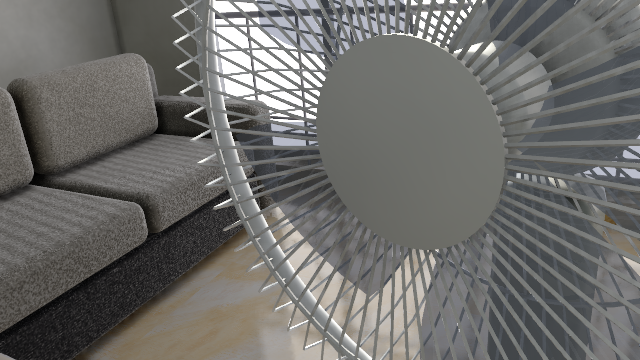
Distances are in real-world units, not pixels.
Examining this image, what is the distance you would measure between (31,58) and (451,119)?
328.4 centimetres

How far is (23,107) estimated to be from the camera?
213.4 cm

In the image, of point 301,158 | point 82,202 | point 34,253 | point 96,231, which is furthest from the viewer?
point 82,202

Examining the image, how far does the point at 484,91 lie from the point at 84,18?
11.538 ft

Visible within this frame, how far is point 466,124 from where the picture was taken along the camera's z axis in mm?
190

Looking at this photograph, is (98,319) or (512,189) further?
(98,319)

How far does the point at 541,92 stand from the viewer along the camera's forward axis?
0.24 m

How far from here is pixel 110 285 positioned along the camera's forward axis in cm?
187.9

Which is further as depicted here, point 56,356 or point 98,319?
point 98,319

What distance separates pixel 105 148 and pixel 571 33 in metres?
2.47

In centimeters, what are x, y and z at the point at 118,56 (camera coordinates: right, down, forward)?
(-96.0, -58.8, 254.9)

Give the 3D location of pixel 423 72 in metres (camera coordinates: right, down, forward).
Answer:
(0.038, -0.039, 0.195)

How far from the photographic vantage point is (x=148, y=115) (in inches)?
105.36

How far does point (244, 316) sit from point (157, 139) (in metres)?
1.13

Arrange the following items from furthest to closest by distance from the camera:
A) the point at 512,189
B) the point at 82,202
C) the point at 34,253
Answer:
the point at 82,202 > the point at 34,253 > the point at 512,189

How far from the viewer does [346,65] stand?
220 mm

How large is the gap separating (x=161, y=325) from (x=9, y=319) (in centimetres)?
55.4

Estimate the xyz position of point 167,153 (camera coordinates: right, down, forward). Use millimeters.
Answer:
(-701, -122, 2461)

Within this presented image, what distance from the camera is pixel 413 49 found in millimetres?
196

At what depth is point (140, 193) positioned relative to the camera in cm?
203.2

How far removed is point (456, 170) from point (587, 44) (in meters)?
0.12

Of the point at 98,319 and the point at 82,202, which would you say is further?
the point at 82,202

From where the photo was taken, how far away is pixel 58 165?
2.26 meters
